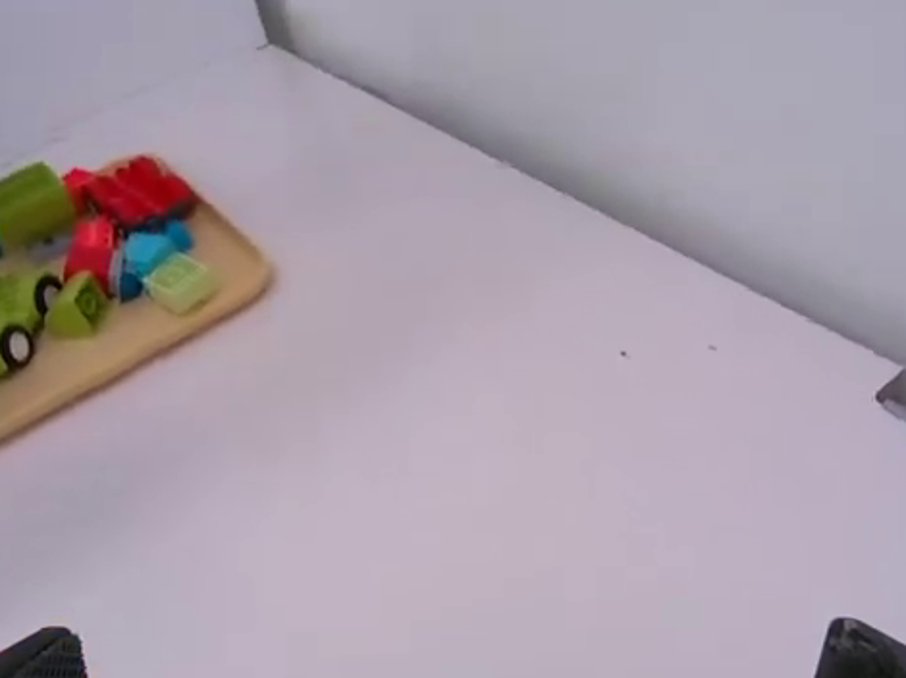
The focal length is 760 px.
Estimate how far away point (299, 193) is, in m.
0.595
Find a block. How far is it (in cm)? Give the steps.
Position in the image: (79, 309)
Edge pixels: (65, 336), (94, 278)
Apparent span = sqrt((94 - 65)^2 + (336 - 278)^2) = 65 px
Actual span: about 4.4 cm
Depth = focal length * actual span / apparent span = 760 * 4.4 / 65 = 51.4 cm
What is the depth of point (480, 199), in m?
0.550
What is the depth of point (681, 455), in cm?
36.8
